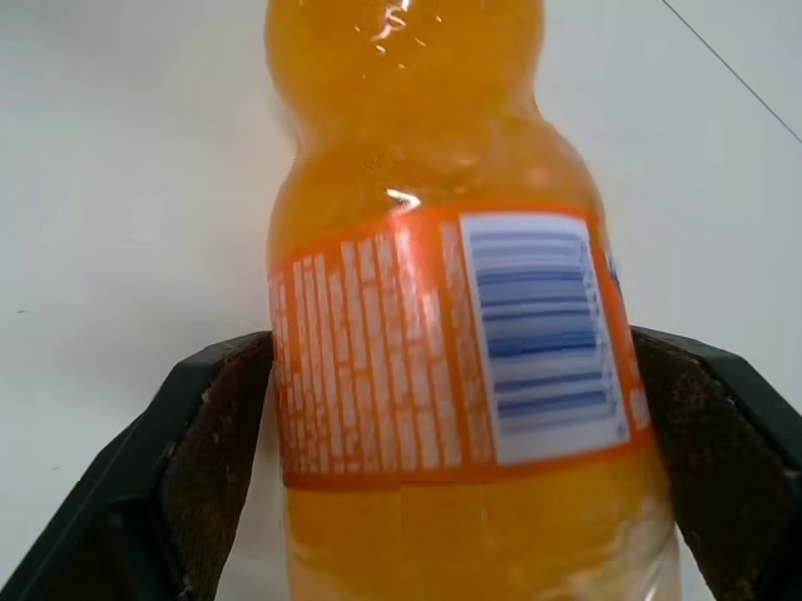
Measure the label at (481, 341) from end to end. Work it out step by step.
True size ≈ 5.7 cm
Edge pixels: (275, 359), (627, 330)
Apparent size = √((627 - 275)² + (359 - 330)²) = 353 px
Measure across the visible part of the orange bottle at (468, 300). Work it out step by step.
True size ≈ 5.6 cm
Edge pixels: (271, 314), (617, 290)
Apparent size = √((617 - 271)² + (314 - 290)²) = 347 px
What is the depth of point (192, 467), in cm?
6.3
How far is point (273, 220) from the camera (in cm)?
8.3
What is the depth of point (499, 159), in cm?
7.4
